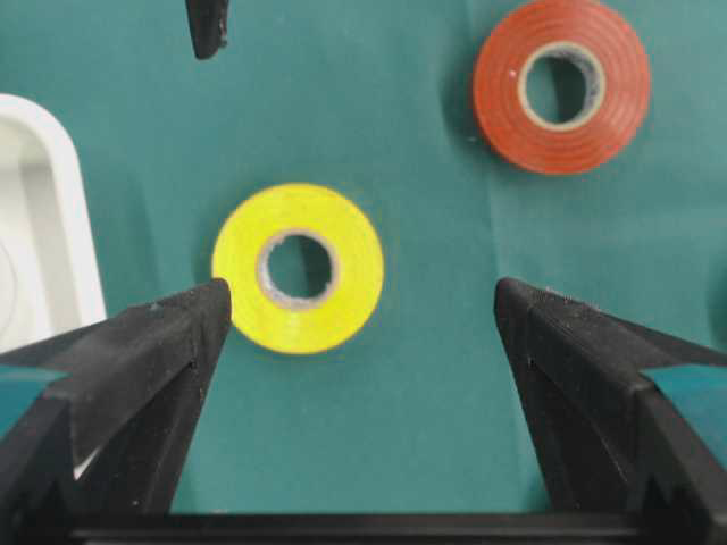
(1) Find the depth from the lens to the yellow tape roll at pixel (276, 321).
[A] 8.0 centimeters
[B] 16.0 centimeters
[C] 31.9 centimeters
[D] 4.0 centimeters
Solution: C
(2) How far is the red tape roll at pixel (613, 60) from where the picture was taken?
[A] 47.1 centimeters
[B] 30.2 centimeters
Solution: B
